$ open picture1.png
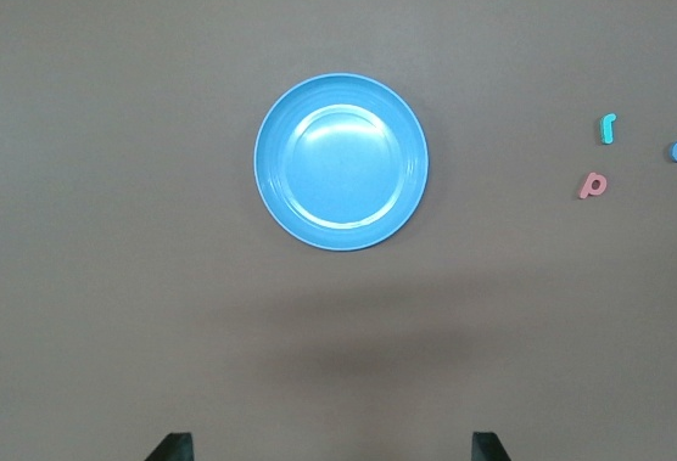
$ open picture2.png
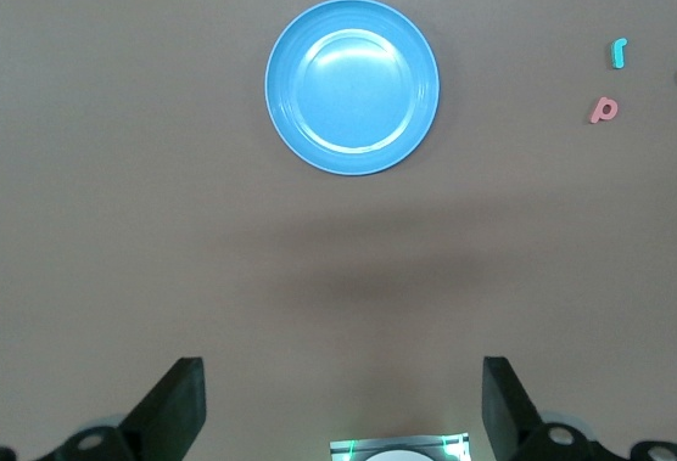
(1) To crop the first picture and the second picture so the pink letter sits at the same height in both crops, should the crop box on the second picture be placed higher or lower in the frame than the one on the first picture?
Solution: higher
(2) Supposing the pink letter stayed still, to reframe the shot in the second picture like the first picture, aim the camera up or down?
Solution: up
